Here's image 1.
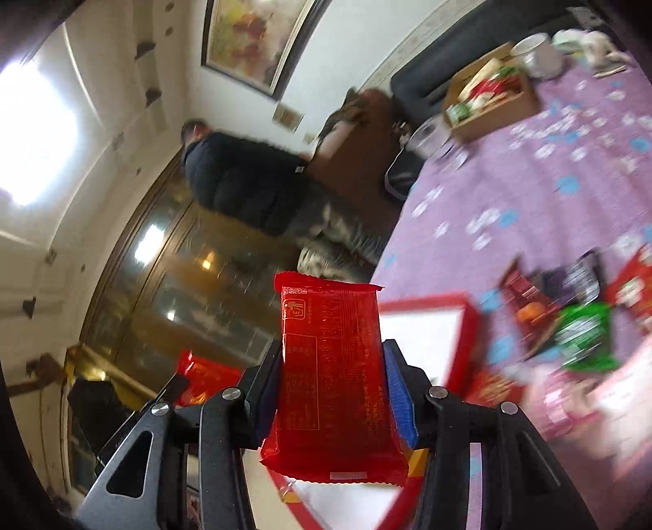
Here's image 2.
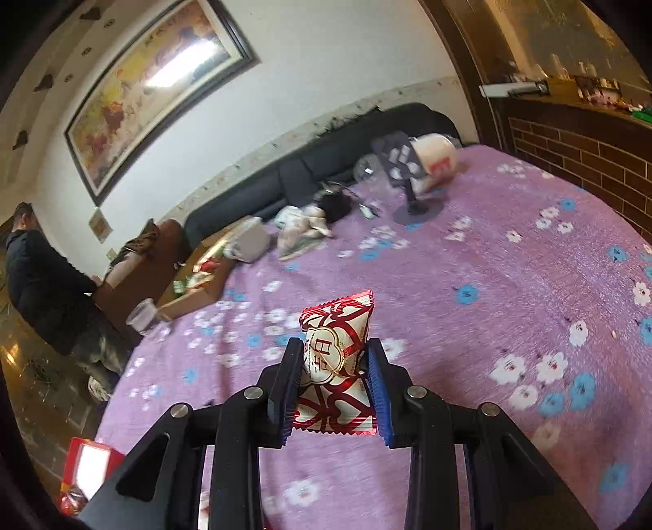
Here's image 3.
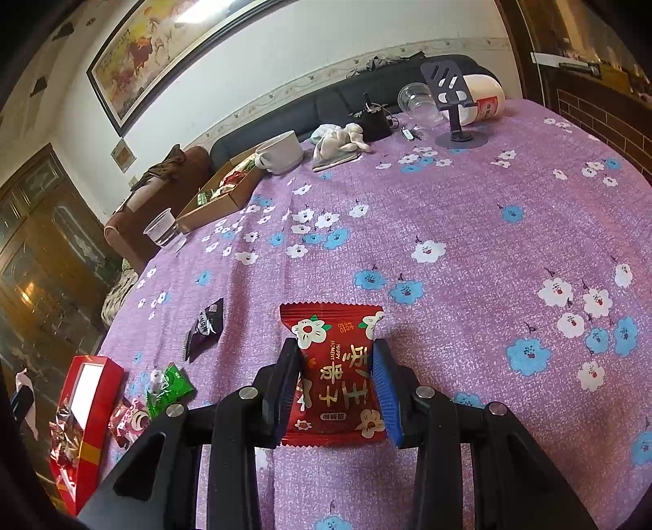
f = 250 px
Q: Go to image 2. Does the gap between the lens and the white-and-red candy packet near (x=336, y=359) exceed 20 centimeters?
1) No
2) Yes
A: 1) No
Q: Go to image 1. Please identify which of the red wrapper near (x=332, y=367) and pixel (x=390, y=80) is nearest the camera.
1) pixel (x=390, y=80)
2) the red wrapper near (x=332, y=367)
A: 2) the red wrapper near (x=332, y=367)
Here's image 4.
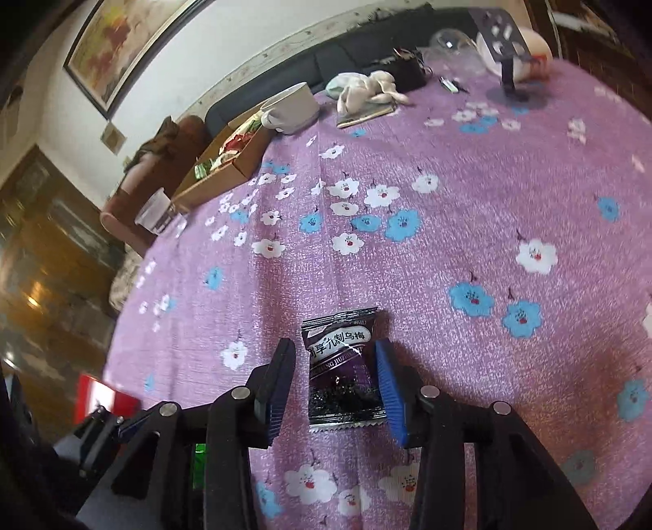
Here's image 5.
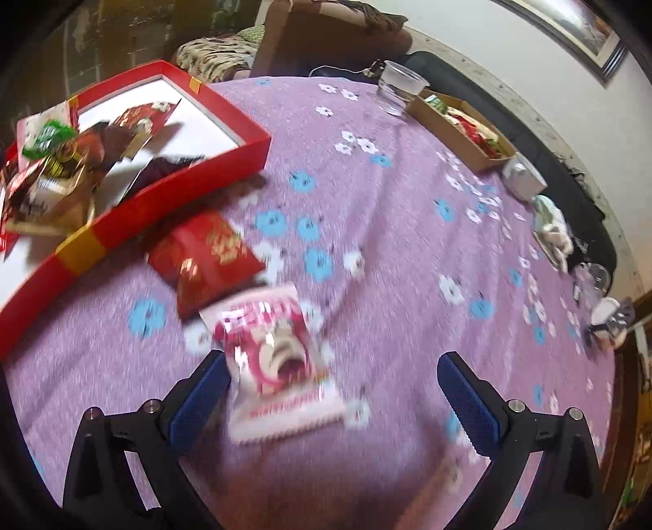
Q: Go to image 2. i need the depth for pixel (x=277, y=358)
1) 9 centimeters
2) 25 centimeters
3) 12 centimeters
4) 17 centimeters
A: 2) 25 centimeters
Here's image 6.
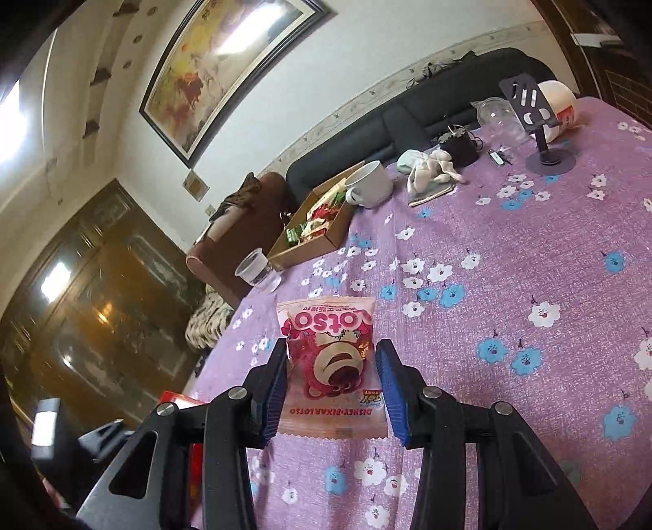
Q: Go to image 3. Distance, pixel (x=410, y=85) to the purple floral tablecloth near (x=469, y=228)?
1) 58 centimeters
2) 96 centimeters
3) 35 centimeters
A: 3) 35 centimeters
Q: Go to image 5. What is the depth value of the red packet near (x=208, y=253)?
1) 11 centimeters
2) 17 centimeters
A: 1) 11 centimeters
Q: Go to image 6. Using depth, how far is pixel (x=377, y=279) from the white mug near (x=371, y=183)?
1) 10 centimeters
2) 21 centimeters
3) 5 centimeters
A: 2) 21 centimeters
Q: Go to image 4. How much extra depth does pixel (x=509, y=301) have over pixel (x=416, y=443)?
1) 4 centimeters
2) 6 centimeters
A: 1) 4 centimeters
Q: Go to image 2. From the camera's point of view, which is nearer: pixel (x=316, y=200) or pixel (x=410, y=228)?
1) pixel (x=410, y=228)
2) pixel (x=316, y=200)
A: 1) pixel (x=410, y=228)
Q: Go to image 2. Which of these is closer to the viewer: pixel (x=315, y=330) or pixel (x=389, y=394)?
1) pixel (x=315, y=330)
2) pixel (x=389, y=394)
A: 2) pixel (x=389, y=394)
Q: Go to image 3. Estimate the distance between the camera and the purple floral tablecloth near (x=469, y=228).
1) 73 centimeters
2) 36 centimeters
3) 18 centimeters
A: 3) 18 centimeters
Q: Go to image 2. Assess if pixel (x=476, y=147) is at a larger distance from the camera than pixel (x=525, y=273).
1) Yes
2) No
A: 1) Yes
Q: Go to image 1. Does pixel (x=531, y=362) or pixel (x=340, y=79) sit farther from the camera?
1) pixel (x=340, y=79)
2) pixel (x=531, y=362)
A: 1) pixel (x=340, y=79)
